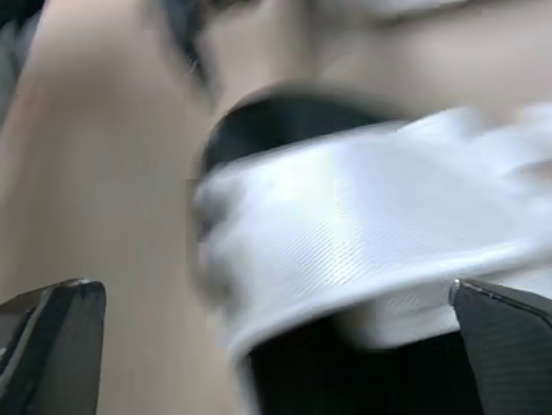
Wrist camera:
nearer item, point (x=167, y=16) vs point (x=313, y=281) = Point (x=313, y=281)
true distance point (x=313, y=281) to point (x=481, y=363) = 4.2 cm
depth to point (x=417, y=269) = 11.5 cm
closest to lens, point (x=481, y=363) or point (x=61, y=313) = Point (x=61, y=313)
